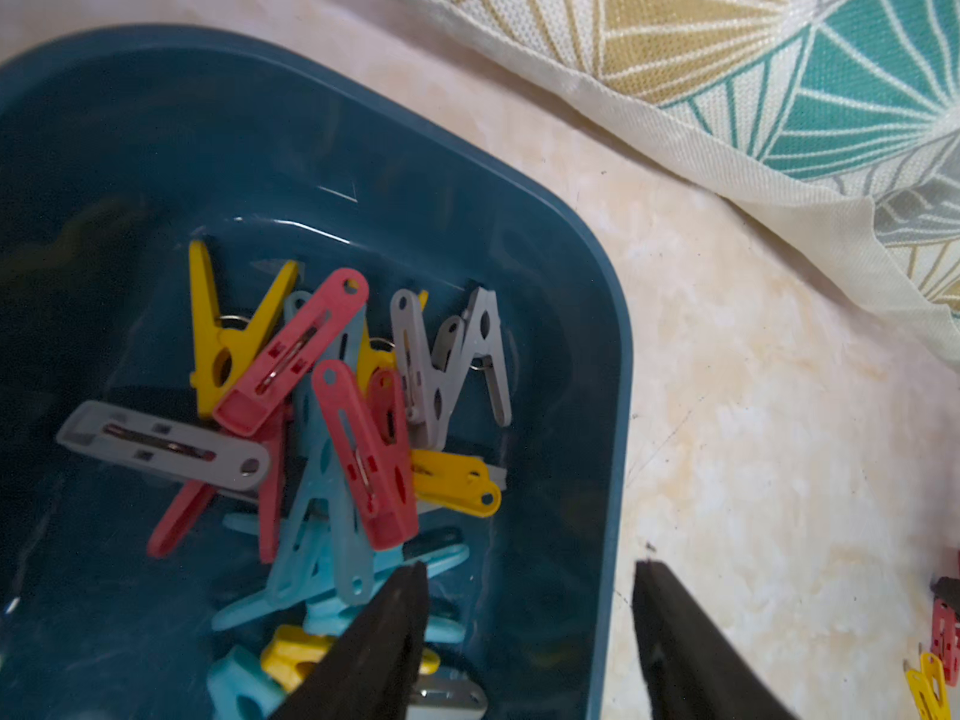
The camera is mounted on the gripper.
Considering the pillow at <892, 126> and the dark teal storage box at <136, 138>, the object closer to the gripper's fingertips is the dark teal storage box.
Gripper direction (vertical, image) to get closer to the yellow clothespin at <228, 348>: up.
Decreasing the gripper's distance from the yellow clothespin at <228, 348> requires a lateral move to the left.
